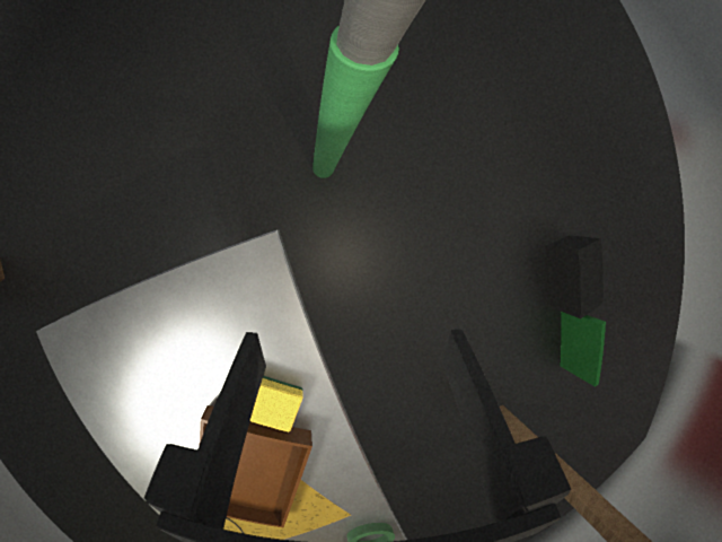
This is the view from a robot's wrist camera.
- Which one is more in the foreground, the spot at pixel 302,150 or the sponge near 276,404?
- the sponge near 276,404
- What is the depth value of the tray near 266,472? Round it.
- 38 cm
- Tell me the distance between the camera and the spot at pixel 221,108. Round it.
- 103 cm
